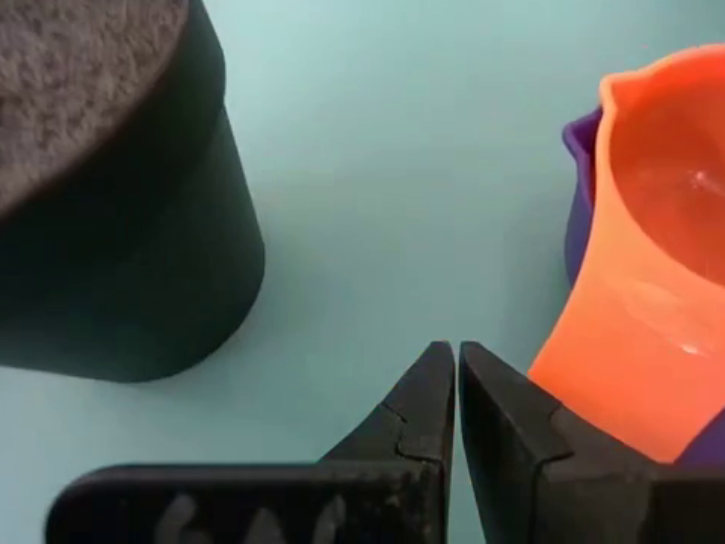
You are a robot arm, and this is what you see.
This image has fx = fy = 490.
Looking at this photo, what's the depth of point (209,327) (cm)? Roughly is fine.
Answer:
16 centimetres.
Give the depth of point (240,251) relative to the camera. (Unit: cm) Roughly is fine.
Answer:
16 centimetres.
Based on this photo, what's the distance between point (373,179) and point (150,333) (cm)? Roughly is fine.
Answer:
10 centimetres.
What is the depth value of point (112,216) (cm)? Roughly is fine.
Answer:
10 centimetres.
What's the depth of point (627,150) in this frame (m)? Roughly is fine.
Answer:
0.13 metres.
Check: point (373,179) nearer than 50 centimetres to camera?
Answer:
Yes.
